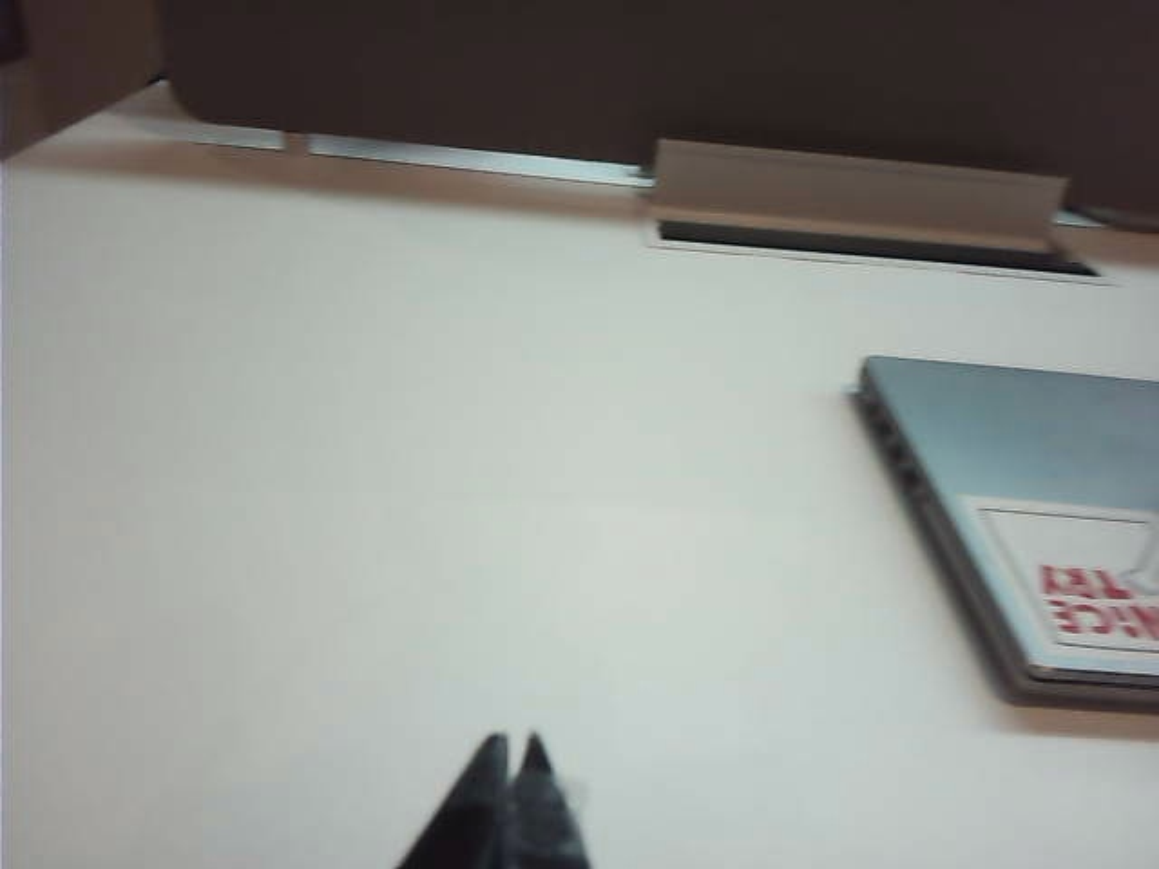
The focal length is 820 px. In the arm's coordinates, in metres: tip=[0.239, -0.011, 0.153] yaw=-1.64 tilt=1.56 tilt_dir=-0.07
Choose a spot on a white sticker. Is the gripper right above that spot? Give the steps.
White sticker: pixel (1080, 562)
Spot straight below the gripper: below the picture
Error right in the picture: about 0.210 m
Error up in the picture: about 0.201 m
Picture right, in the arm's axes = (cos(yaw), sin(yaw)) = (cos(-1.64), sin(-1.64)) = (-0.069, -0.998)
Picture up, in the arm's axes = (-sin(yaw), cos(yaw)) = (0.998, -0.069)
Move = error right * picture right + error up * picture up = 0.210 * (-0.069, -0.998) + 0.201 * (0.998, -0.069) = (0.186, -0.223) m
Target = tip + move = (0.239, -0.011) + (0.186, -0.223) = (0.425, -0.234) m
Length of the move = sqrt(0.186^2 + (-0.223)^2) = 0.290 m
Lined up (within 0.02 m)? 0.290 >= 0.02, so no
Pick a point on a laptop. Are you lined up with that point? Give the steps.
Laptop: pixel (1024, 469)
Spot straight below the gripper: below the picture
Error right in the picture: about 0.213 m
Error up in the picture: about 0.265 m
Picture right, in the arm's axes = (cos(yaw), sin(yaw)) = (cos(-1.64), sin(-1.64)) = (-0.069, -0.998)
Picture up, in the arm's axes = (-sin(yaw), cos(yaw)) = (0.998, -0.069)
Move = error right * picture right + error up * picture up = 0.213 * (-0.069, -0.998) + 0.265 * (0.998, -0.069) = (0.250, -0.231) m
Target = tip + move = (0.239, -0.011) + (0.250, -0.231) = (0.489, -0.242) m
Length of the move = sqrt(0.250^2 + (-0.231)^2) = 0.340 m
Lined up (within 0.02 m)? 0.340 >= 0.02, so no
